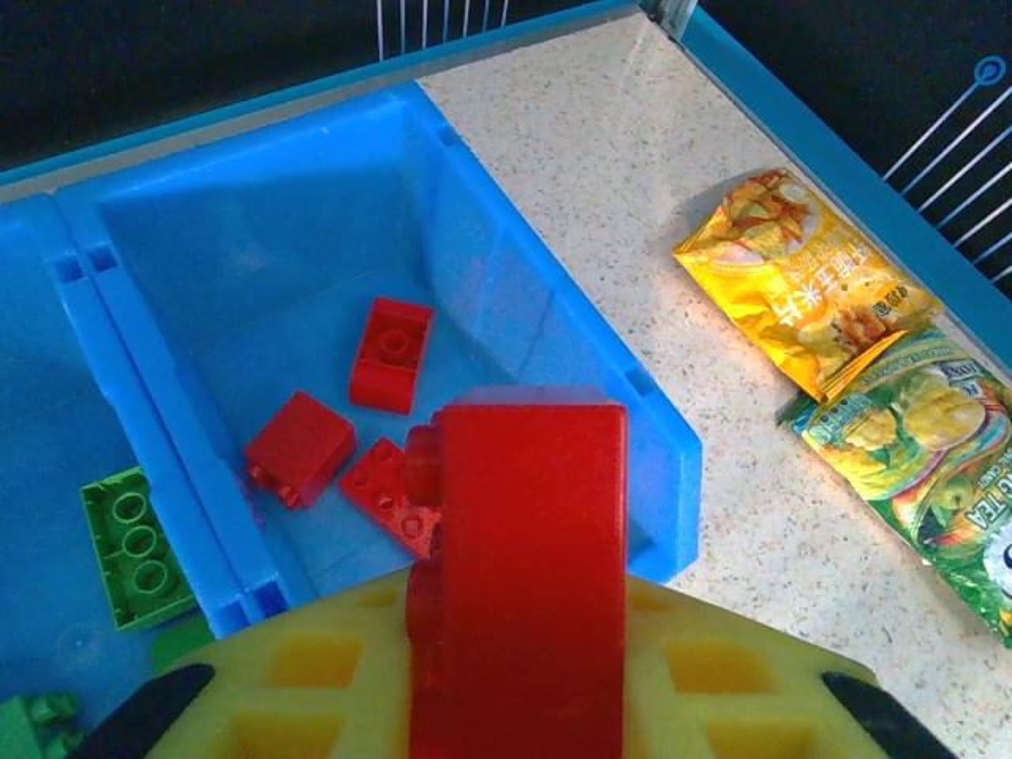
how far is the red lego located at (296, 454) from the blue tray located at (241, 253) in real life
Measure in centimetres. About 9.8 cm.
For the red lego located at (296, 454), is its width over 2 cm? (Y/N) Y.
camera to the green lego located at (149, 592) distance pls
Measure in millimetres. About 244 mm.
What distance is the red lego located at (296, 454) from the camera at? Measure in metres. About 0.272 m.
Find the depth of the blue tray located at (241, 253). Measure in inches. About 11.2 in.
